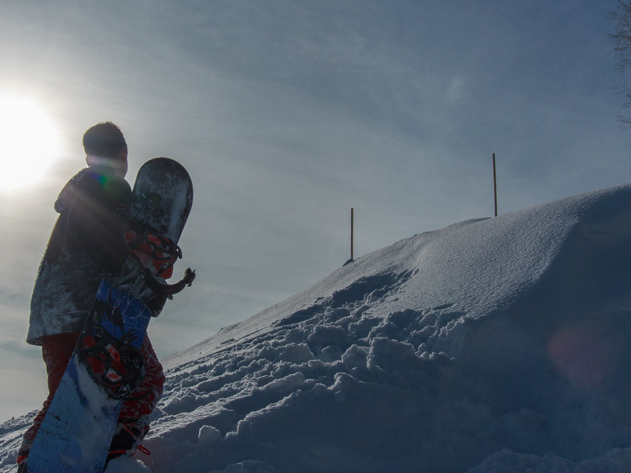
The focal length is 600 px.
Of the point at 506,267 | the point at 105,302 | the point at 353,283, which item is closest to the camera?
the point at 105,302

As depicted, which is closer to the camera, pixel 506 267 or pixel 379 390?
pixel 379 390

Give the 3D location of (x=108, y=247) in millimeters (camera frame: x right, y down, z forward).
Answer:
(-1045, 56, 2926)

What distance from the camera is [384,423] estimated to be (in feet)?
9.78

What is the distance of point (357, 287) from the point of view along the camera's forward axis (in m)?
6.03

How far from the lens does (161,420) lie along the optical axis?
142 inches

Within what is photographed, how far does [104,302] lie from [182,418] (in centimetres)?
98

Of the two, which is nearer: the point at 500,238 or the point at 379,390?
the point at 379,390

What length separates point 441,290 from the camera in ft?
15.2

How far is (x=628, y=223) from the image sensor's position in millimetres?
4712

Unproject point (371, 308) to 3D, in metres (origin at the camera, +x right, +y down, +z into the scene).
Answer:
(0.47, 0.62, 5.18)

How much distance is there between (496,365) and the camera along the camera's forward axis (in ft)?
11.6

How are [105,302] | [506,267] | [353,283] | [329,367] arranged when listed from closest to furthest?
[105,302] → [329,367] → [506,267] → [353,283]

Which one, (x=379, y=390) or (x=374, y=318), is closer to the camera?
(x=379, y=390)

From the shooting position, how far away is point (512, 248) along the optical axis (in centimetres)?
478

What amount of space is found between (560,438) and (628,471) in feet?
1.19

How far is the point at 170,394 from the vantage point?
4.59m

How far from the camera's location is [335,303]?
19.4 feet

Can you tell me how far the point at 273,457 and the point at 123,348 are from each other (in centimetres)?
86

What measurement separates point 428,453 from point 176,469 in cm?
116

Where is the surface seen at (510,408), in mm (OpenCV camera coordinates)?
(1007, 896, 3215)

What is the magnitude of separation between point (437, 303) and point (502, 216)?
1934 mm

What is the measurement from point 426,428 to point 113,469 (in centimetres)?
149
